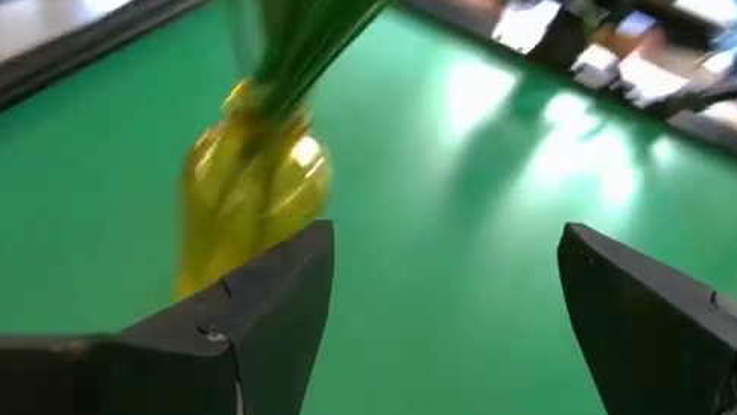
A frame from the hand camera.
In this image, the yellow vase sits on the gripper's left.
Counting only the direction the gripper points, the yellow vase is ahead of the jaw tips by 7.9 cm.
